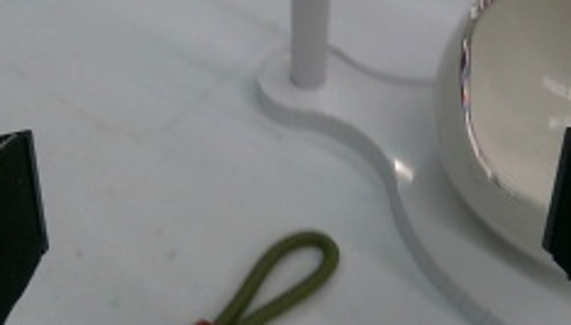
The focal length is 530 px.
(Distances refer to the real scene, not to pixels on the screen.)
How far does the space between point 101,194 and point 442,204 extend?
0.166 m

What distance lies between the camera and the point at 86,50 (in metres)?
0.338

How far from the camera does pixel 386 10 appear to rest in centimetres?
36.2

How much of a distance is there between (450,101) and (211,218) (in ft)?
0.401

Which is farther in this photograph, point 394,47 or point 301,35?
point 394,47

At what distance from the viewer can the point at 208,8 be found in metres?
0.366

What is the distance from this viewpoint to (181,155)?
28.2 centimetres

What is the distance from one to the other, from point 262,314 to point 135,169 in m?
0.105

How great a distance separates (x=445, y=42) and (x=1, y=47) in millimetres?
293

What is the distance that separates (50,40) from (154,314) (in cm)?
21.5

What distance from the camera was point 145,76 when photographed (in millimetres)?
321

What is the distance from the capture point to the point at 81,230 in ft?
0.828

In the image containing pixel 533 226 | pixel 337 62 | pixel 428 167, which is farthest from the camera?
pixel 337 62

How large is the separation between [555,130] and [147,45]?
0.784 feet

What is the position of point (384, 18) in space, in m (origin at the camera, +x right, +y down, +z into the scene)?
(0.065, -0.097, 0.357)

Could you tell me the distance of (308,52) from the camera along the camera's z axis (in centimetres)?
27.9

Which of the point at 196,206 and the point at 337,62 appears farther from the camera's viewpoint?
the point at 337,62

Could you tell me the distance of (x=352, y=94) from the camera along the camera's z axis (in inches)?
11.54

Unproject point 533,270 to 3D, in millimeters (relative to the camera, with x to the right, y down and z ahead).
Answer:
(100, 43, 230)

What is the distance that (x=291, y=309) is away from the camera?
0.231 m

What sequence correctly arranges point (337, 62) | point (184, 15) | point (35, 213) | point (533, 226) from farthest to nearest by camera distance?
point (184, 15)
point (337, 62)
point (533, 226)
point (35, 213)

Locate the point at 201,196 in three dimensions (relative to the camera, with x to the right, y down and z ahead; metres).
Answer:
(-0.043, 0.017, 0.266)

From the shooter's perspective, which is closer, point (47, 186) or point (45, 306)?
point (45, 306)
